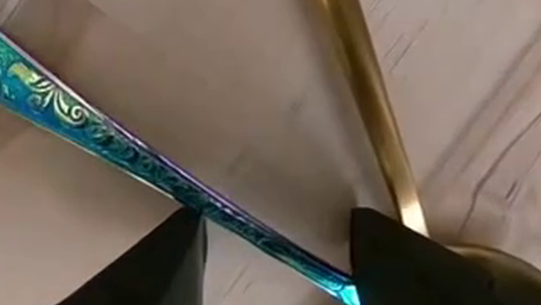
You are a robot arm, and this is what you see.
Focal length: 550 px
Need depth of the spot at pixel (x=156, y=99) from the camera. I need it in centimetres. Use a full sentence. Measured from the camera, the spot at pixel (x=156, y=99) is 9.2 centimetres away.
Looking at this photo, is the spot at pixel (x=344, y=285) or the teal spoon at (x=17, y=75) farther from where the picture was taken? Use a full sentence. Between the teal spoon at (x=17, y=75) and the spot at pixel (x=344, y=285), the one that lies farther from the camera is the spot at pixel (x=344, y=285).
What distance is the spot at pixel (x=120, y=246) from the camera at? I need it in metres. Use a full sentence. The camera is separated from the spot at pixel (x=120, y=246) by 0.099 metres.
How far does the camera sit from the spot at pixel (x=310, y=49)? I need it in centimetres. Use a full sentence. The distance from the camera to the spot at pixel (x=310, y=49) is 9.3 centimetres.
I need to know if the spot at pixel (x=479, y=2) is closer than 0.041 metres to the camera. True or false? False.
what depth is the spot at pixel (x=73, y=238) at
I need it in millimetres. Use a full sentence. The depth of the spot at pixel (x=73, y=238) is 98 millimetres.
